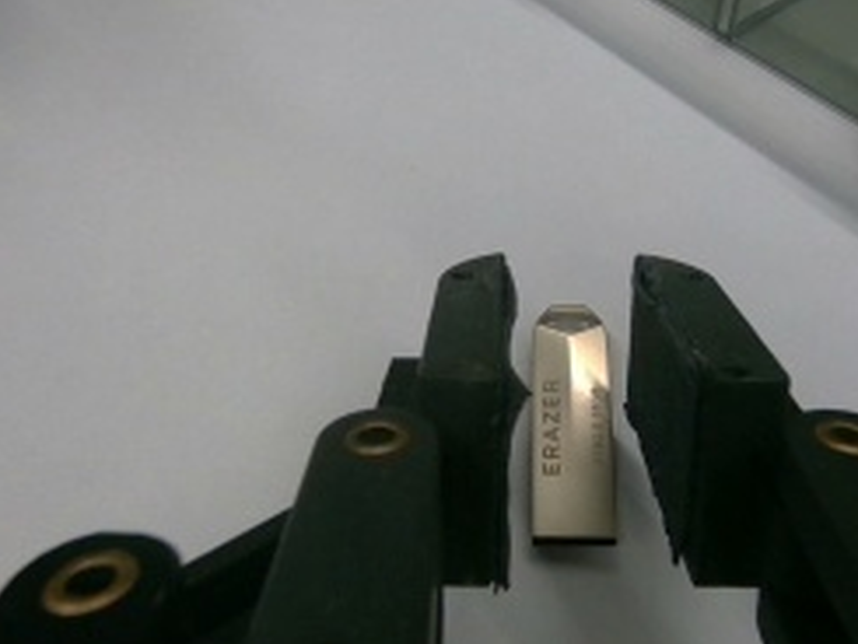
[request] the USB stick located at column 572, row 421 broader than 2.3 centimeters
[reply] No.
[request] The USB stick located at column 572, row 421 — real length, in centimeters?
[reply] 3.4 centimeters.
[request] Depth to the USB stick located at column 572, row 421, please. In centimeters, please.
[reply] 10.8 centimeters.
